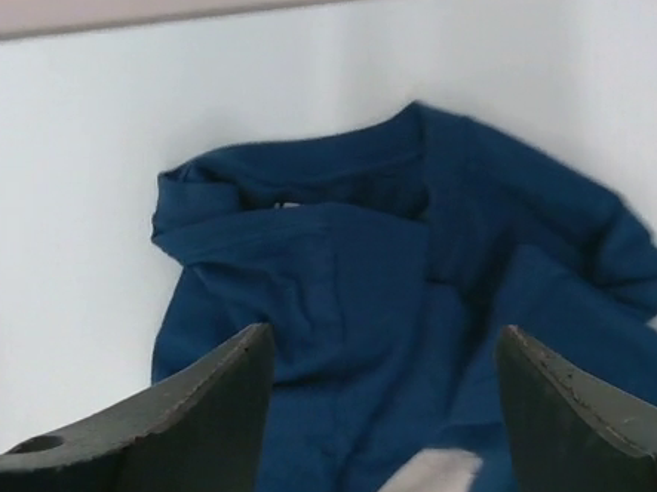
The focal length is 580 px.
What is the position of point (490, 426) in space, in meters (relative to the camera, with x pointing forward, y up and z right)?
(0.274, -0.088, 0.079)

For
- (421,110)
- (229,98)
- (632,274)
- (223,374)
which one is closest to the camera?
(223,374)

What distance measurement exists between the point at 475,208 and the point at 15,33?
11.66 inches

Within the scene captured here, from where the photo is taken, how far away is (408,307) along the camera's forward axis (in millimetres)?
276

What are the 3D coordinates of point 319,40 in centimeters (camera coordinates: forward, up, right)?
(32.8, 11.5, -0.4)

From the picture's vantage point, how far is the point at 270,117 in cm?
33.0

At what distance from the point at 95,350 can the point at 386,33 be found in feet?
0.791

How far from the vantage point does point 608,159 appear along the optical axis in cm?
28.7

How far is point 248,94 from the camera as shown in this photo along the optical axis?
0.334 metres

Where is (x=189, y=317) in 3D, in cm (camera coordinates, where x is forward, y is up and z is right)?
(30.8, -3.7, -7.2)

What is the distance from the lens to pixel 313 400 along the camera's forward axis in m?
0.280

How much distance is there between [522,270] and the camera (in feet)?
0.844

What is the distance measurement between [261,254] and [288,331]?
40mm

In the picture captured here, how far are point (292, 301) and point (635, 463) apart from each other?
0.231 metres

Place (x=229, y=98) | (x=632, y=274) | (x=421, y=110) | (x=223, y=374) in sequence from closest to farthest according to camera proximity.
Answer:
(x=223, y=374) → (x=632, y=274) → (x=421, y=110) → (x=229, y=98)

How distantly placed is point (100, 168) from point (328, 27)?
0.505ft

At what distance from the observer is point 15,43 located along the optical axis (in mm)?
369

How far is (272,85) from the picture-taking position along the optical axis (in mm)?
332

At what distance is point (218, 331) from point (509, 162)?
17.1 cm

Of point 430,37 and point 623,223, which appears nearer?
point 623,223

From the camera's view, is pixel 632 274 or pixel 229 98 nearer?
pixel 632 274

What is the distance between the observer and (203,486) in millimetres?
95

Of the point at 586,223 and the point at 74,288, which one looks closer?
the point at 586,223
